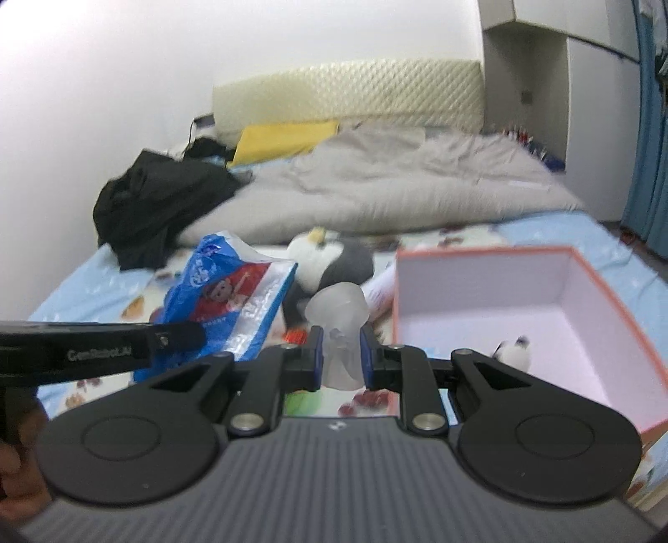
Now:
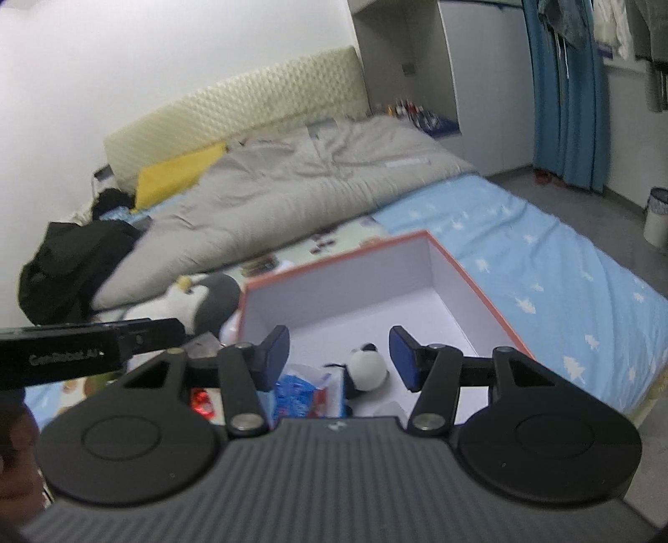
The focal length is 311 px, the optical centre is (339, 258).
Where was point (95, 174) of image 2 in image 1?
[195, 120]
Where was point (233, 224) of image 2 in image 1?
[362, 196]
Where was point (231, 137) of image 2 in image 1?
[344, 118]
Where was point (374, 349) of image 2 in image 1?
[523, 346]
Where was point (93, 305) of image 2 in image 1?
[180, 239]
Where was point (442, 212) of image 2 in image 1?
[561, 240]
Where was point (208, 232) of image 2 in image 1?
[331, 197]
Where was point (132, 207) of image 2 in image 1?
[229, 160]
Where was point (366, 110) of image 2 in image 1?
[480, 126]
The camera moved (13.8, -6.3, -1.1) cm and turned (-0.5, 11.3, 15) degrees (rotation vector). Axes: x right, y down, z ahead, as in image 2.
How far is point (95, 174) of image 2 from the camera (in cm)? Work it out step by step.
Same point in image 1: (195, 120)
Lens distortion: too large to triangulate
Depth ≈ 168.3 cm
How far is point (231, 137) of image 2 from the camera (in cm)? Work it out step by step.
Same point in image 1: (344, 118)
Lens distortion: too large to triangulate
Depth ≈ 179.4 cm
